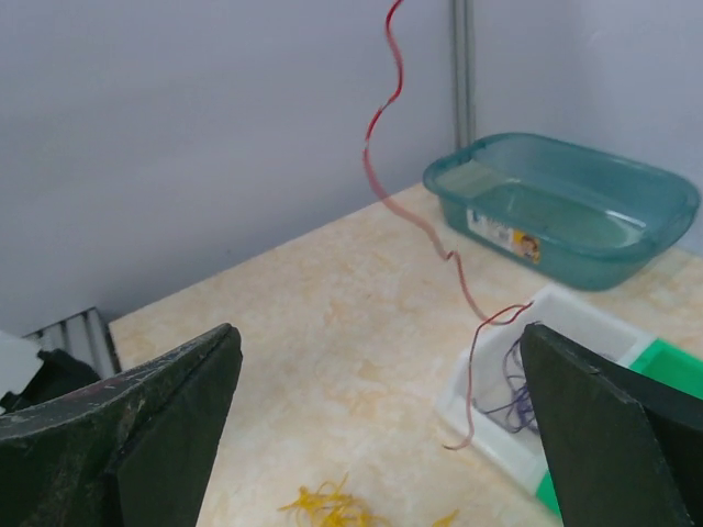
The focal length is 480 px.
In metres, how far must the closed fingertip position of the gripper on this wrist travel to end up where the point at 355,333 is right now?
0.464

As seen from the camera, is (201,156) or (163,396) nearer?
(163,396)

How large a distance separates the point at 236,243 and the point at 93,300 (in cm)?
22.4

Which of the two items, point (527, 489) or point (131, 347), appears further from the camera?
point (131, 347)

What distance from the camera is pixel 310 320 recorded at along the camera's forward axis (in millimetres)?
643

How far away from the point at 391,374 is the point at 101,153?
18.87 inches

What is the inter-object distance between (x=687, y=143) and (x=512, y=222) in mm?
262

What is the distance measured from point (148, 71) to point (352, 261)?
0.374 m

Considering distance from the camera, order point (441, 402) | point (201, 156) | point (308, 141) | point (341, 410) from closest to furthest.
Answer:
point (441, 402) < point (341, 410) < point (201, 156) < point (308, 141)

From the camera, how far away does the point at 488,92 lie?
34.54 inches

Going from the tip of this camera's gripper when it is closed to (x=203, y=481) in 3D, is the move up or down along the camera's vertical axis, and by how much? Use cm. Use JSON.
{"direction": "down", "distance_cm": 3.3}

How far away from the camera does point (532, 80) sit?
77.9 centimetres

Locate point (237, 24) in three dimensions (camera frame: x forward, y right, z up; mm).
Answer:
(676, -157, 332)

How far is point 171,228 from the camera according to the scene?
0.751 meters

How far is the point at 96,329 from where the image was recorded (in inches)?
27.65

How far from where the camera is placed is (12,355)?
408 millimetres

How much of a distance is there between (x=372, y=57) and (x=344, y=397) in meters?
0.567

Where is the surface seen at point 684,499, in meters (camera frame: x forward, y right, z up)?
(0.064, 0.049, -0.034)

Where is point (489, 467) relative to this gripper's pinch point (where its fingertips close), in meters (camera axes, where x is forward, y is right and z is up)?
(0.284, 0.119, -0.170)

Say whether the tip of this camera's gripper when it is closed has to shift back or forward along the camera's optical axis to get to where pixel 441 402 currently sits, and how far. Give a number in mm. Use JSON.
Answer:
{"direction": "forward", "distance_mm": 309}

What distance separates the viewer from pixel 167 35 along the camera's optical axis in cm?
64.0

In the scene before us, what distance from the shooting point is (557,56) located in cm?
71.9

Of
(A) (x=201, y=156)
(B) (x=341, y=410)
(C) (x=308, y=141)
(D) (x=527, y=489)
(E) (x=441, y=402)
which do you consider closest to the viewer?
(D) (x=527, y=489)

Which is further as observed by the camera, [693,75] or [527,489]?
[693,75]

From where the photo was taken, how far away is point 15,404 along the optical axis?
1.315 ft

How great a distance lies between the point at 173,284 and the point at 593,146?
713 mm

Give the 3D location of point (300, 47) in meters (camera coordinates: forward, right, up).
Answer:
(0.734, -0.076, 0.329)
